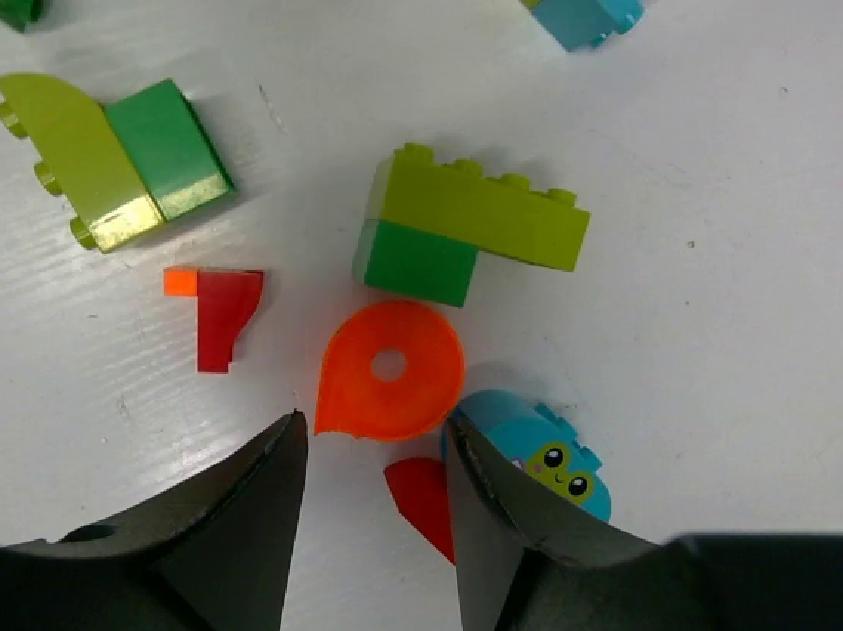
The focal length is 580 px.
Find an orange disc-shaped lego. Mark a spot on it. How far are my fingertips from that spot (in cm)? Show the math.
Where the fingertips would meet: at (374, 427), depth ≈ 14.9 cm
Orange disc-shaped lego: at (361, 405), depth ≈ 19.3 cm
Ahead = object depth − fingertip depth = 19.3 − 14.9 = 4.4 cm
Right of the fingertips ≈ -0.6 cm
Down from the fingertips ≈ -0.2 cm
Total distance = √(ahead² + right² + down²) = √(4.4² + (-0.6)² + (-0.2)²) = 4.4 cm
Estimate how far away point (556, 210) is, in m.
0.17
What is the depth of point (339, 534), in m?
0.22
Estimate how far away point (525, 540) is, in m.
0.07
